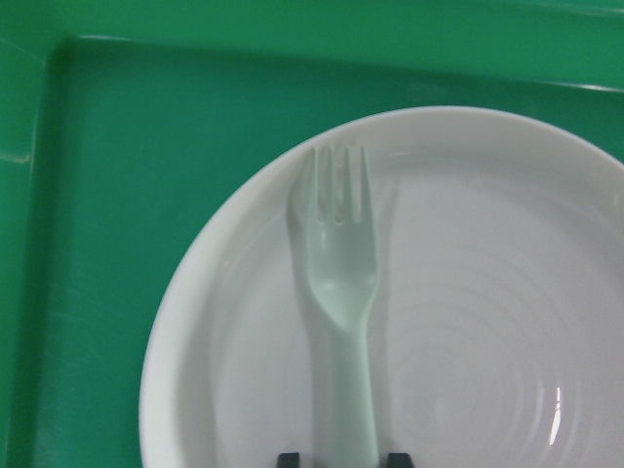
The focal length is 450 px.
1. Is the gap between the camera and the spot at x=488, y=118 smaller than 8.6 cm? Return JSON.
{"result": false}
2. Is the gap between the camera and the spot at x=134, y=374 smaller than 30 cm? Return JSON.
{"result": true}
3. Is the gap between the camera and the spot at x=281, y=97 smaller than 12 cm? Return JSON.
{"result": false}
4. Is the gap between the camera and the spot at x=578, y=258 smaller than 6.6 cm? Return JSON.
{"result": false}
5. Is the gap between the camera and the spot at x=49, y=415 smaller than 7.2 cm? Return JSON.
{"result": false}
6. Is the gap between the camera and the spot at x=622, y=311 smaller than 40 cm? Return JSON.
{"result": true}
